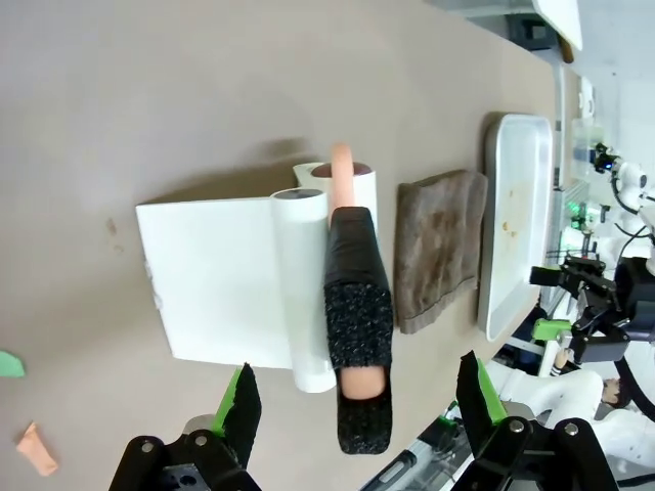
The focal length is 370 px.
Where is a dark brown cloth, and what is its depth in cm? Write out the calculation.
Pixel: (440, 207)
Edges: (435, 319), (443, 174)
Span in the image = √((443 − 435)² + (319 − 174)²) = 145 px
Physical span ≈ 16.5 cm
Depth = focal length × physical span / span in the image = 370 × 16.5 / 145 = 42.1 cm
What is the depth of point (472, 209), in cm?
43.1
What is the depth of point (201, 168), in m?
0.218
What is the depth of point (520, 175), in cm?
58.4
